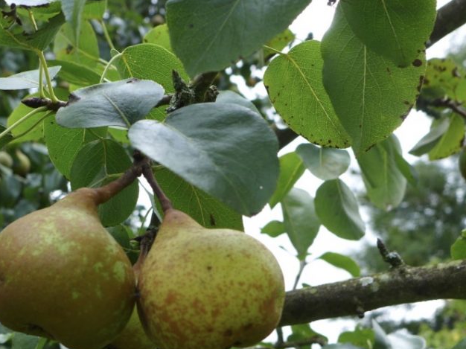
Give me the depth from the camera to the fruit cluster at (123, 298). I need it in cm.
47.9 centimetres.
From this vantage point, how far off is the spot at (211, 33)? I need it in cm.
46.7 centimetres.
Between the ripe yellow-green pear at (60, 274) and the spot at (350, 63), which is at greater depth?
The spot at (350, 63).
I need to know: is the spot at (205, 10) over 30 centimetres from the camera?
Yes.
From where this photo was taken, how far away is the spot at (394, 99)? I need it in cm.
54.7 centimetres.
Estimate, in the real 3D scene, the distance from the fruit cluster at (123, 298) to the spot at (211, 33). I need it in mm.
126 millimetres.
